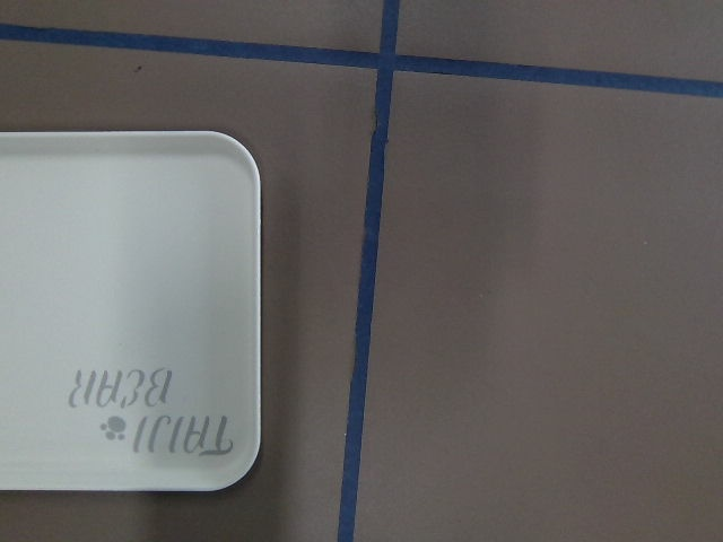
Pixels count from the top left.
Give the depth of the point at x=36, y=278 relative to the camera. Give it in inches.
Answer: 13 inches
In this picture, how far from the camera is the point at x=706, y=22, in inches?
Answer: 14 inches
distance from camera to the point at x=645, y=104, in inches?
Answer: 14 inches
